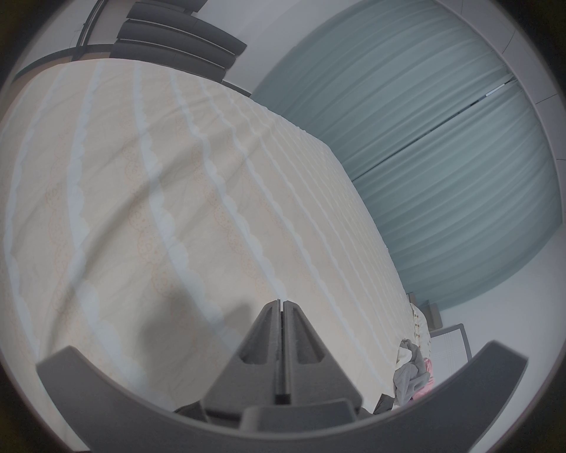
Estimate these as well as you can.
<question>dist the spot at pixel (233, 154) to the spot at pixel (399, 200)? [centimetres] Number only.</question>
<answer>142.4</answer>
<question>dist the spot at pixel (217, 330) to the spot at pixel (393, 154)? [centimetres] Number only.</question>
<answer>155.7</answer>
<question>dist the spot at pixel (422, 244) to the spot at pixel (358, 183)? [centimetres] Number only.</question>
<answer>82.6</answer>
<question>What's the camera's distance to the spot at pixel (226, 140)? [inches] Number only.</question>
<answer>8.8</answer>
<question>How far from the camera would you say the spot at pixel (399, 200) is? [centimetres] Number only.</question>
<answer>112.5</answer>
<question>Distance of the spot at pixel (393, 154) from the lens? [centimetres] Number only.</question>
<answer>106.1</answer>
